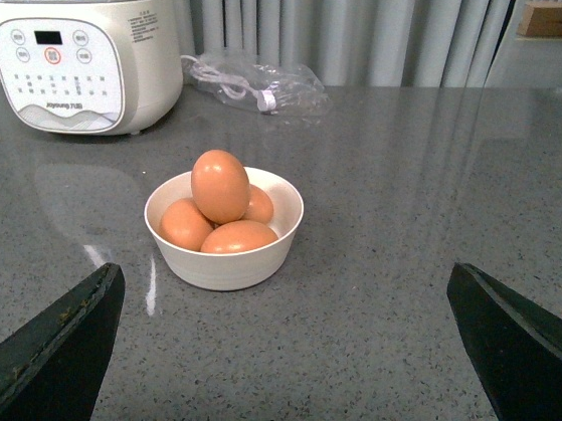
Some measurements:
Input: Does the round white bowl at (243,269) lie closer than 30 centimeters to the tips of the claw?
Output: Yes.
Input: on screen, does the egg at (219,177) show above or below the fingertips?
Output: Above.
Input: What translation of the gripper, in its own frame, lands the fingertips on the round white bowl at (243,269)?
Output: Left by 1.0 centimeters / down by 11.6 centimeters / forward by 13.1 centimeters.
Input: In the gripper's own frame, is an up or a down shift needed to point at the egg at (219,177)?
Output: Down.
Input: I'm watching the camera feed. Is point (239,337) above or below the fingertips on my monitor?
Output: Below.
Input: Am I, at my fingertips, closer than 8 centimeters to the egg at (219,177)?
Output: No.
